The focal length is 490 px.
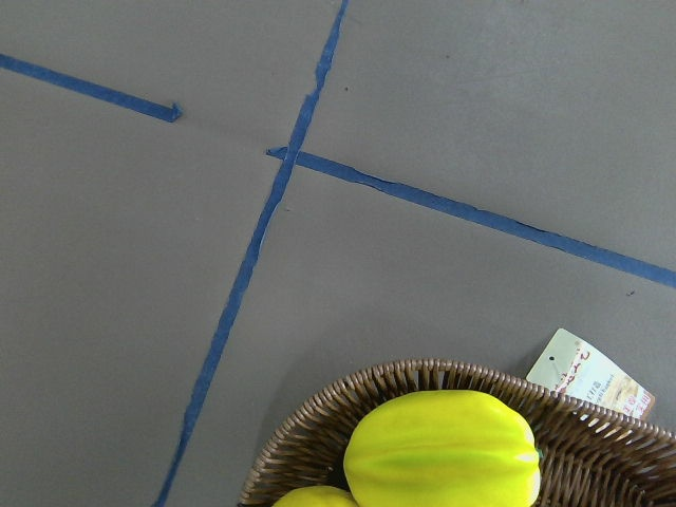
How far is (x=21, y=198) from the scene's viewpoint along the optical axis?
1.175ft

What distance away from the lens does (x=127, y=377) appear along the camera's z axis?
0.337m

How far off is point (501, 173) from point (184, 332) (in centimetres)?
24.2

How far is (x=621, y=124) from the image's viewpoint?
0.327 metres

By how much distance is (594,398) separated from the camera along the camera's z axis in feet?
0.982

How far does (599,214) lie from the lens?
322 mm

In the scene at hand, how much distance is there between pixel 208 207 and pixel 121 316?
0.097 m

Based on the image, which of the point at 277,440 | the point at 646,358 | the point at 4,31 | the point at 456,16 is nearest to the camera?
the point at 277,440

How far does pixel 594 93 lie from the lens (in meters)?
0.331

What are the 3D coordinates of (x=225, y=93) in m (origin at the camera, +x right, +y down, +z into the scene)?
(-0.082, -0.115, 0.354)

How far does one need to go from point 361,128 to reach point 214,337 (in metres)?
0.177

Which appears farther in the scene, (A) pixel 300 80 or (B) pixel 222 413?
(A) pixel 300 80

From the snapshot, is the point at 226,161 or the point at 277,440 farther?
the point at 226,161

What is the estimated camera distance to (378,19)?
0.350 metres

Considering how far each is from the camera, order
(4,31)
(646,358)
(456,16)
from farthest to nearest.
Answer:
(4,31) → (456,16) → (646,358)

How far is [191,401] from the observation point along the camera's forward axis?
0.331m

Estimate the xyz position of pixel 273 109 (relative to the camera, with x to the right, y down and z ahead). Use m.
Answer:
(-0.047, -0.102, 0.349)

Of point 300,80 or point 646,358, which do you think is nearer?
point 646,358

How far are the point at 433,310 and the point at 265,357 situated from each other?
0.117 m

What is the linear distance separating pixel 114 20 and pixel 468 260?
0.316 metres

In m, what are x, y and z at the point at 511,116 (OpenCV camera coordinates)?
(0.118, -0.092, 0.334)

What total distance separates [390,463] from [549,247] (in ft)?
0.569

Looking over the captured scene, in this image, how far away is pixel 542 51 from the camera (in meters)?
0.337
